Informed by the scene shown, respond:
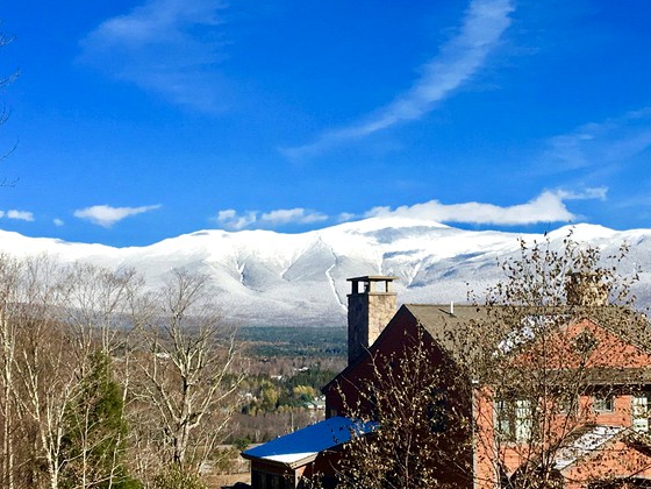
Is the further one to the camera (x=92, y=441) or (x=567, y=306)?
(x=92, y=441)

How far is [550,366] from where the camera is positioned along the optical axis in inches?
576

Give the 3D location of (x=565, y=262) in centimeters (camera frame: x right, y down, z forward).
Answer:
(404, 30, 1426)

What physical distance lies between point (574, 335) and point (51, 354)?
86.4ft

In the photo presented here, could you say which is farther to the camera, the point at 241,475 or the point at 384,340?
the point at 241,475

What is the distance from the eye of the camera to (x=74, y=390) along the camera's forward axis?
108ft

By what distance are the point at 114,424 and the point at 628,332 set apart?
23.5 m

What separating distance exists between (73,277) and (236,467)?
82.7ft

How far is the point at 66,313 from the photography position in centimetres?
3991

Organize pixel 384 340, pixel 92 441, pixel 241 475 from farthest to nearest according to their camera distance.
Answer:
pixel 241 475 → pixel 92 441 → pixel 384 340

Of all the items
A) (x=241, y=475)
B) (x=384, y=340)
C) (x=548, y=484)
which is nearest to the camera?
(x=548, y=484)

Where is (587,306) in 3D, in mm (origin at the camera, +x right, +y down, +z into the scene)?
(4584, 1088, 14815)

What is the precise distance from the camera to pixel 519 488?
15070mm

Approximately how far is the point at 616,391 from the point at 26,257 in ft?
106

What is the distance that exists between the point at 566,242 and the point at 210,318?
94.5ft

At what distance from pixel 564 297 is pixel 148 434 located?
1521 inches

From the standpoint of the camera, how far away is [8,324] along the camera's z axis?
33.4m

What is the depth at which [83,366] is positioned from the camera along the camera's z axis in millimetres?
32114

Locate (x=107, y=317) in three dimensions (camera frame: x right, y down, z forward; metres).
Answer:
(-9.88, 3.30, 38.78)

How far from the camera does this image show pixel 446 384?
1985 cm

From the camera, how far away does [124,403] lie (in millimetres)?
37359

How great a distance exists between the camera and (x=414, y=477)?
17563mm

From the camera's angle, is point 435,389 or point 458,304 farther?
point 458,304
